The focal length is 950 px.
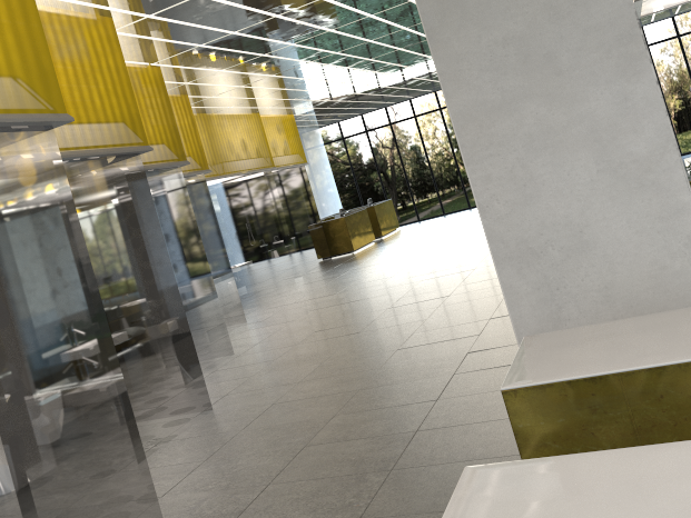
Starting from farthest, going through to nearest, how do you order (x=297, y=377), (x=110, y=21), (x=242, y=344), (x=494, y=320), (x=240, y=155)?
(x=240, y=155) > (x=242, y=344) > (x=494, y=320) > (x=297, y=377) > (x=110, y=21)

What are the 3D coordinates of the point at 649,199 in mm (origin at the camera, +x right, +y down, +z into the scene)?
(2424, -511, 8880)

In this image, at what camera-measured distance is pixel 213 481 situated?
9954 millimetres

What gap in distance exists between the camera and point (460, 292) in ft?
65.3

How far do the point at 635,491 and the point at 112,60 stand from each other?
35.0 ft

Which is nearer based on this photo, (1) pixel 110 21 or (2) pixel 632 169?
(2) pixel 632 169

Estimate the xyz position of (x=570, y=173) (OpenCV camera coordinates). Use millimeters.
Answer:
(1853, -745, 8992)

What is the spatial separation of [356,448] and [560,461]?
5.60m

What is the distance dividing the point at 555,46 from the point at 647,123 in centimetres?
97

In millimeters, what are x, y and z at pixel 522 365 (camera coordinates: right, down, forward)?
(1090, 684, 6758)

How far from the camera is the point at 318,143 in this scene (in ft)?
161

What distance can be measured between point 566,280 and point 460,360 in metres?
4.36

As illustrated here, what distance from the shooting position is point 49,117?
26.6 feet

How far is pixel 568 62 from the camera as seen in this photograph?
8.87 meters

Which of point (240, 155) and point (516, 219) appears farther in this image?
point (240, 155)

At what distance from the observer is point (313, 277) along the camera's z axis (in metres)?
32.5

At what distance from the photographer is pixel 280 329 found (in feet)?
68.8

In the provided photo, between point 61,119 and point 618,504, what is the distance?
5932mm

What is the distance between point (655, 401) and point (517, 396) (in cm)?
71

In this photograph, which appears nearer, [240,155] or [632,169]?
[632,169]

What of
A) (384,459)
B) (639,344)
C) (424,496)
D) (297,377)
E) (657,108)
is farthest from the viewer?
(297,377)

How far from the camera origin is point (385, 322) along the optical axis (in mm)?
18279

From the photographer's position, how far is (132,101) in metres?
13.4
